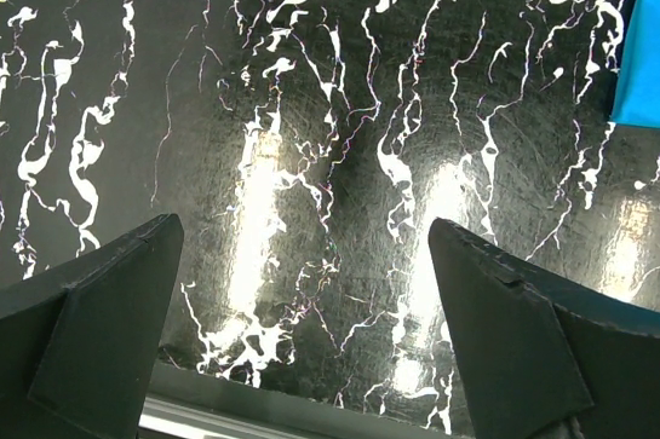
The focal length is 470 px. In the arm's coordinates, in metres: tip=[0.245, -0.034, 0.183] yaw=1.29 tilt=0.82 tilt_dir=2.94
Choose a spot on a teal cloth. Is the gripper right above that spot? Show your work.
Teal cloth: at (658, 73)
Going straight down, the gripper lands at: (330, 188)
Error right in the image ≈ 0.204 m
Error up in the image ≈ 0.076 m
Image right, in the arm's axes = (cos(yaw), sin(yaw)) = (cos(1.29), sin(1.29)) = (0.277, 0.961)
Image up, in the arm's axes = (-sin(yaw), cos(yaw)) = (-0.961, 0.277)
Move = error right × image right + error up × image up = 0.204 × (0.277, 0.961) + 0.076 × (-0.961, 0.277) = (-0.017, 0.217) m
Target = tip + move = (0.245, -0.034) + (-0.017, 0.217) = (0.228, 0.183) m
Distance to move = √((-0.017)² + 0.217²) = 0.218 m
Lined up (within 0.02 m)? 0.218 ≥ 0.02, so no
